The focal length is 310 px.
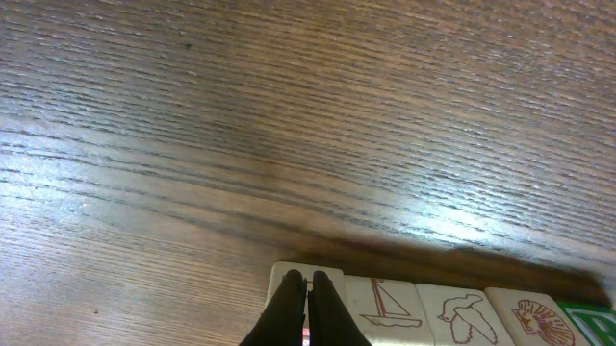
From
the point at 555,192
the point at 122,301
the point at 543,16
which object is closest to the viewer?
the point at 543,16

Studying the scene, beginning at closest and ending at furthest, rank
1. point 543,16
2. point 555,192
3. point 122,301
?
point 543,16 → point 555,192 → point 122,301

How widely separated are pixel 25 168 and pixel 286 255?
0.102 m

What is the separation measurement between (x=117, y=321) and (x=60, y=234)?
5.4cm

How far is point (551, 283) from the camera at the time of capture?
0.426 feet

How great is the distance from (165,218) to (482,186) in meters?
0.119

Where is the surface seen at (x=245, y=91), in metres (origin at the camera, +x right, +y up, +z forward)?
(-0.019, 0.025, 0.098)

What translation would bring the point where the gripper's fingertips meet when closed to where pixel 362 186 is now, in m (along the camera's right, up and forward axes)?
(0.021, 0.030, 0.017)

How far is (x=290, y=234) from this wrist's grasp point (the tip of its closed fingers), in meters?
0.030

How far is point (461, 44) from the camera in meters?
0.089

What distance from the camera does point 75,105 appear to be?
10.1 cm

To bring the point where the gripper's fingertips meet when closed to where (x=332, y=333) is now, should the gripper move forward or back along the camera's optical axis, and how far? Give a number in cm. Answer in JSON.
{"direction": "back", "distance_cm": 3.5}

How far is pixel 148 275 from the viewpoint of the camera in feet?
0.445

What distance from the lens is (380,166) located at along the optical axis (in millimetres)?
108

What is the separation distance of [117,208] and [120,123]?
36mm

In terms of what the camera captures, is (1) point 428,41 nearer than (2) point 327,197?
Yes

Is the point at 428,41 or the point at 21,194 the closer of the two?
the point at 428,41

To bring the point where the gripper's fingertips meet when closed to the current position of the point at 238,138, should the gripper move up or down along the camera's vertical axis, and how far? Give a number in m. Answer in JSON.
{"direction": "up", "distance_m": 0.046}

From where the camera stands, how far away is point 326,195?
11.4 centimetres

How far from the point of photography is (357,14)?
3.42 inches

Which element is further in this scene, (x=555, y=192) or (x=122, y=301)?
(x=122, y=301)

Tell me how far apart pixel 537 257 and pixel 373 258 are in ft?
0.214

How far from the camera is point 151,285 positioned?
0.454ft

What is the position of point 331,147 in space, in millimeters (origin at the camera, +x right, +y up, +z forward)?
(9, 8, 106)

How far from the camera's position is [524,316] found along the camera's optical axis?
0.389 feet

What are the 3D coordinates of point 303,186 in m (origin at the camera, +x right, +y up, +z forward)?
(-0.001, -0.005, 0.113)

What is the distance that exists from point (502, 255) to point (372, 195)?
6.1cm
